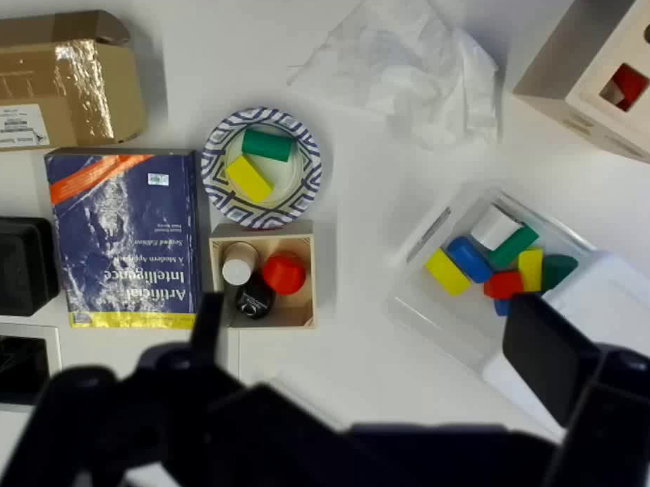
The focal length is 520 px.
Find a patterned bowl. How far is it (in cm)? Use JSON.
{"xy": [313, 170], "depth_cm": 64.7}
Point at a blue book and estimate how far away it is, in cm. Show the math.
Location: (123, 238)
Edge pixels: (119, 151), (139, 328)
Size in the image = sqrt((139 - 119)^2 + (328 - 151)^2) = 178 px
Physical size ≈ 24.5 cm
Distance = focal length * physical size / size in the image = 520 * 24.5 / 178 = 71.6 cm
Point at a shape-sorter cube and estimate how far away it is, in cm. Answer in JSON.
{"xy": [645, 103], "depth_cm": 50.2}
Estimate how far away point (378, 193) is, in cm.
68.4
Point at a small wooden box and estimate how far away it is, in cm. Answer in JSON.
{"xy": [308, 279], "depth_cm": 71.7}
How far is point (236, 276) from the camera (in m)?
0.684
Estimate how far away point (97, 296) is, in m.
0.714
